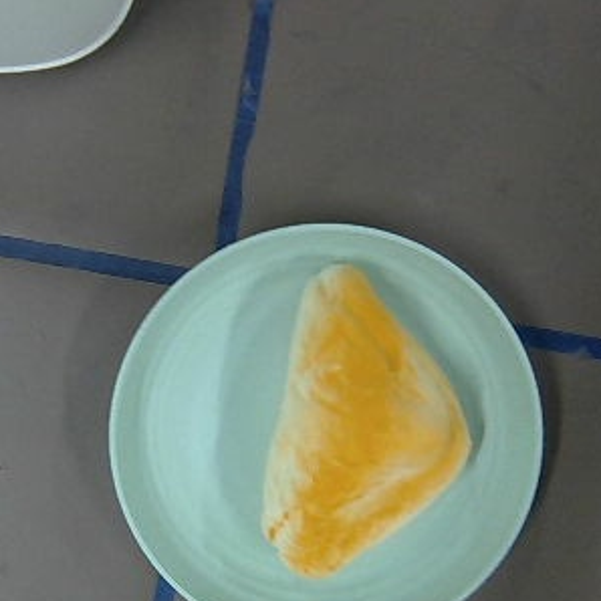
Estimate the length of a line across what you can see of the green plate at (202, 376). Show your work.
Physical span ≈ 20.2 cm
Edges: (109, 435), (541, 435)
Apparent span = 541 - 109 = 432 px
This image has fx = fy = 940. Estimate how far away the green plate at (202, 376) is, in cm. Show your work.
Distance from the camera = focal length * physical span / apparent span = 940 * 20.2 / 432 = 44.0 cm
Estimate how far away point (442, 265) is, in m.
0.42
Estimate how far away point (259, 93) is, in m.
0.44
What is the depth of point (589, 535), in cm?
45.8
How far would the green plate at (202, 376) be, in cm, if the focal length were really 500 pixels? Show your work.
Distance from the camera = focal length * physical span / apparent span = 500 * 20.2 / 432 = 23.4 cm
